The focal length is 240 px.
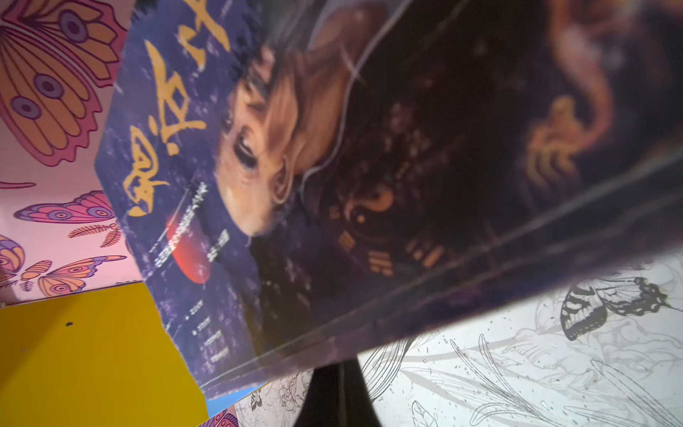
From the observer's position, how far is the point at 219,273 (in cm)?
9.6

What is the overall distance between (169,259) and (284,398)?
1.494 ft

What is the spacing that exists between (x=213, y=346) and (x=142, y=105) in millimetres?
106

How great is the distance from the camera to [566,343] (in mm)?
183

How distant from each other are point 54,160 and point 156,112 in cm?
33.9

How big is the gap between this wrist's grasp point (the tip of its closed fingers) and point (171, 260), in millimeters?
84

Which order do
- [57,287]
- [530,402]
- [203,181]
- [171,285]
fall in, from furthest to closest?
1. [57,287]
2. [530,402]
3. [171,285]
4. [203,181]

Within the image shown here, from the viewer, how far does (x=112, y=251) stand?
0.499 metres

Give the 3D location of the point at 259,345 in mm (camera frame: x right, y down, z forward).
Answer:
(-28, 47, 88)

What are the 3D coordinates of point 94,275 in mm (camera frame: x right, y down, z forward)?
(-547, 145, 544)

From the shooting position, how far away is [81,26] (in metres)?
0.214

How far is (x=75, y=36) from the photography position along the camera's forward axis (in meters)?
0.217

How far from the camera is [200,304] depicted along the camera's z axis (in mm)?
106

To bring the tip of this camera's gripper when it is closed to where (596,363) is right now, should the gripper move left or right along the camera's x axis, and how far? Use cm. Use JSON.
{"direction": "right", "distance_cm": 18.8}

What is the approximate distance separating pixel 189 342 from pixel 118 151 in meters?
0.100

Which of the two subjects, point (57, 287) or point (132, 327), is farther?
point (57, 287)

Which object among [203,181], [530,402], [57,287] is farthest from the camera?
[57,287]

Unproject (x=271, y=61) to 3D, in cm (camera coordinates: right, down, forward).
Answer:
(-1.8, -3.9, 6.9)

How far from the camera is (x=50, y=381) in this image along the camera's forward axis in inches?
10.41

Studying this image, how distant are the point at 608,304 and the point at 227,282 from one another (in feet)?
0.812

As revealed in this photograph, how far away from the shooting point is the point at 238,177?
8.2 cm

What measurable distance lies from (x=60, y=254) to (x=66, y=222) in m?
0.111

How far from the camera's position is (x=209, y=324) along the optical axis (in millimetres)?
105

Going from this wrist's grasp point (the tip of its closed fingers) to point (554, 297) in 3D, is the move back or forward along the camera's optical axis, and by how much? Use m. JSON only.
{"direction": "forward", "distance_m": 0.093}

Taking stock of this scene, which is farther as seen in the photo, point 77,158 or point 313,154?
point 77,158

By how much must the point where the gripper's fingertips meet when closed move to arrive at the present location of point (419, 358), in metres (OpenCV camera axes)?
(0.094, 0.105, 0.170)

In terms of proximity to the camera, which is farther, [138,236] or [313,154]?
[138,236]
